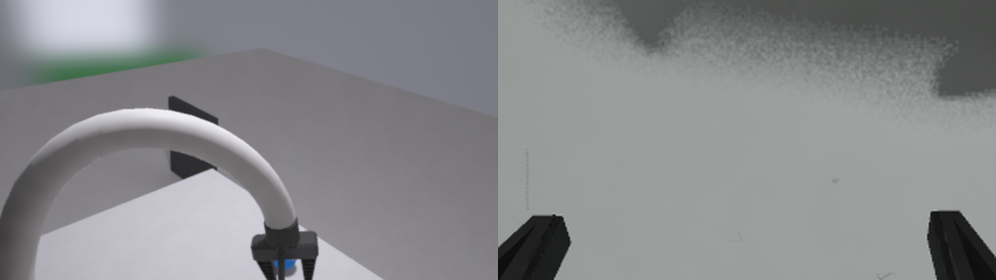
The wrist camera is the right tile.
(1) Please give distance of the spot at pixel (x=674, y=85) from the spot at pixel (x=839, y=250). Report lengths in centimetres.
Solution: 5.8cm
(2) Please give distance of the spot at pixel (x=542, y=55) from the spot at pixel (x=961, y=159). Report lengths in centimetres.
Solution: 9.9cm
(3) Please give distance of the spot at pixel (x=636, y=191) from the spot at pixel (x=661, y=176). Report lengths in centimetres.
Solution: 1.0cm
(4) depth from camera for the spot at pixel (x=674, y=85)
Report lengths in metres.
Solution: 0.134m
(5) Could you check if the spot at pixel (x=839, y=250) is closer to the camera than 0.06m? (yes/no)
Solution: no
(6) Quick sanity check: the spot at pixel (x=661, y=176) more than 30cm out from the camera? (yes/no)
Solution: no
